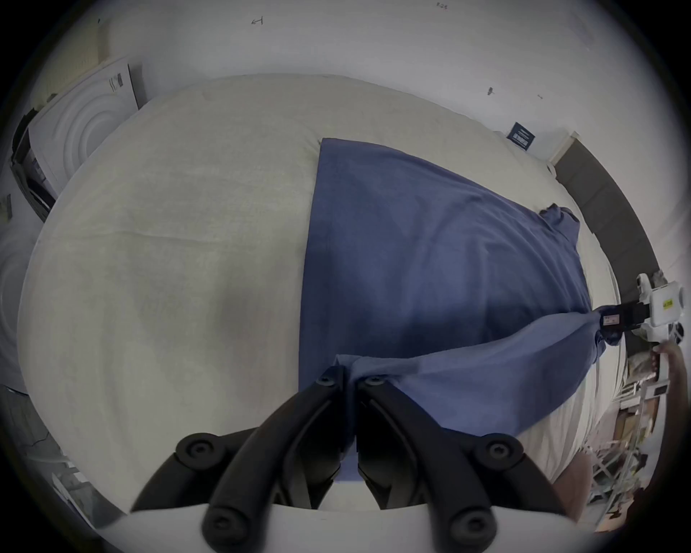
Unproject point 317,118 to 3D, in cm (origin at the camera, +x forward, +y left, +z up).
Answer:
(27.5, 4.8, 26.5)

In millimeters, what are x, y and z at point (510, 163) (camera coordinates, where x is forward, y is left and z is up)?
(419, -488, 337)

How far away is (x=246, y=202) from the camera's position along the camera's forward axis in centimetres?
17.7

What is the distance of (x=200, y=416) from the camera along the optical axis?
100 millimetres

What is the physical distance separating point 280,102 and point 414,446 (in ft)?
1.622

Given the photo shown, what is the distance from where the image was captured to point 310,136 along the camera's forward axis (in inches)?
9.55

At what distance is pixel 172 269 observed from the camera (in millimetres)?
137

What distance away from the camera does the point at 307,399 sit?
7.3 centimetres

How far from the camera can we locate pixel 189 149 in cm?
20.2

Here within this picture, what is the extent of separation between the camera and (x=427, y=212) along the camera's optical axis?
0.208 m

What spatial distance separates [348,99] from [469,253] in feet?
1.437

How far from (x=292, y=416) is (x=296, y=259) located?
0.397ft

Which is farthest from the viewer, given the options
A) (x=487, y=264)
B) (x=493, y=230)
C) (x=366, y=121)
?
(x=366, y=121)

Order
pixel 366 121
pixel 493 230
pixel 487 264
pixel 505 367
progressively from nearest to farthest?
pixel 505 367
pixel 487 264
pixel 493 230
pixel 366 121

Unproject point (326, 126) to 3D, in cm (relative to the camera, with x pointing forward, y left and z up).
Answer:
(26.4, 3.1, 23.4)

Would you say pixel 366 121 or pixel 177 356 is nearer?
pixel 177 356

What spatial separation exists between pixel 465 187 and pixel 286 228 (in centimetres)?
25.4

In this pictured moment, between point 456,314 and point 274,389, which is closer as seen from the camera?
point 274,389

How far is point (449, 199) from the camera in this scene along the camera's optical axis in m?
0.225

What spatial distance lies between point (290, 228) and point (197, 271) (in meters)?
0.089

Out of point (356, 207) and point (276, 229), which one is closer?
point (276, 229)

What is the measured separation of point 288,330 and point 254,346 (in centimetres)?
2.8

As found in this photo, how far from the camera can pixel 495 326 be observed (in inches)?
6.27
